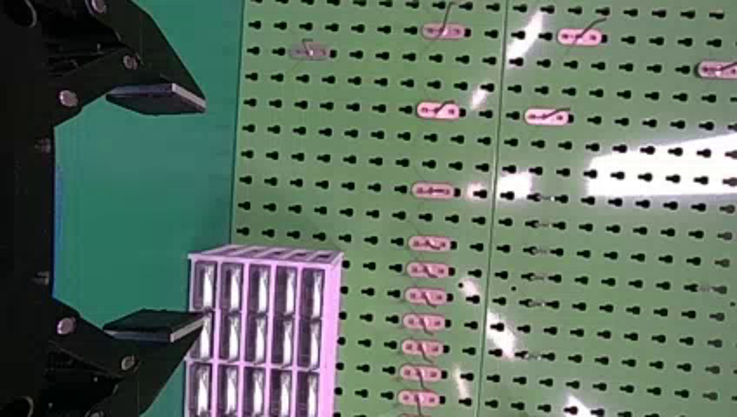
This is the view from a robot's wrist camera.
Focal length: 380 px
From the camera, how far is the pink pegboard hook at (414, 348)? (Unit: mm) 711mm.
